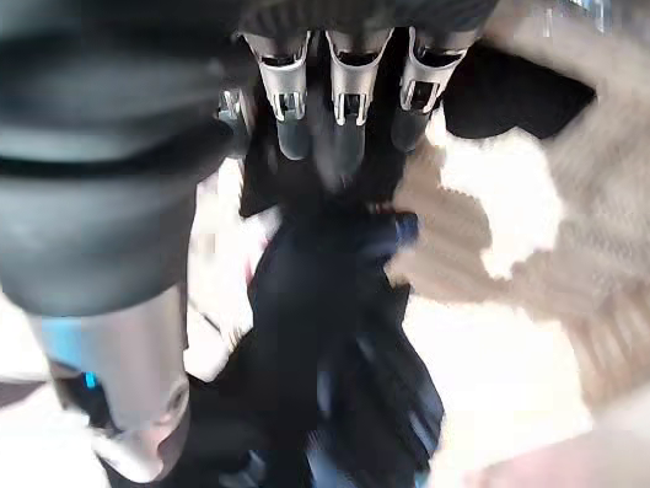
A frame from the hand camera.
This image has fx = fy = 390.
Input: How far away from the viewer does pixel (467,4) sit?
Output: around 0.078 m
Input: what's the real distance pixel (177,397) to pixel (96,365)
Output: around 0.021 m
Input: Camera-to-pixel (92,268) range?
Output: around 0.060 m
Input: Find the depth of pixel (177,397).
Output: around 0.086 m
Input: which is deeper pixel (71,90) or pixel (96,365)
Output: pixel (96,365)
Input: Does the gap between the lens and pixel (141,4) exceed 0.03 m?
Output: yes
